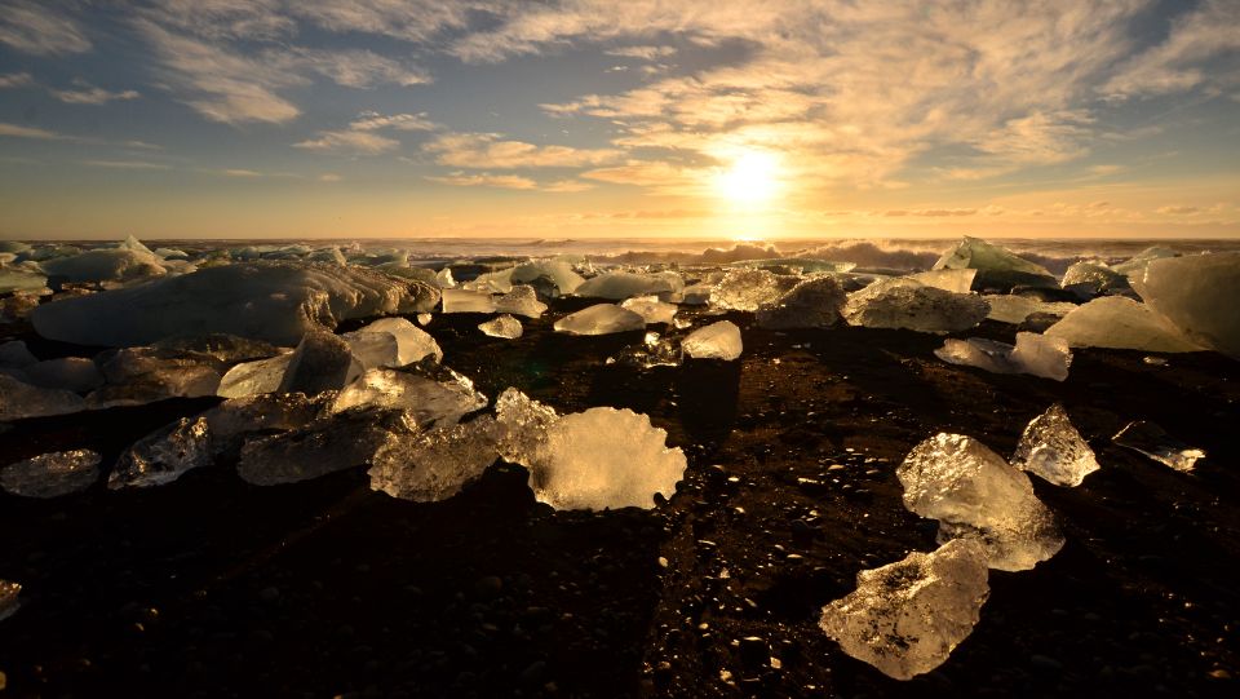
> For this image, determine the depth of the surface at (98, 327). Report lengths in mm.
around 3894 mm
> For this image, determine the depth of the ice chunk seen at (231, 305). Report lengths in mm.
around 3911 mm
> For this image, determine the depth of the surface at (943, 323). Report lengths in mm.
around 4227 mm
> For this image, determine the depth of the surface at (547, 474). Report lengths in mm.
around 2055 mm
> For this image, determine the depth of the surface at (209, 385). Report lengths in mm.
around 3030 mm
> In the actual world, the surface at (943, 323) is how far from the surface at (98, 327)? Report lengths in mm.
around 4808 mm
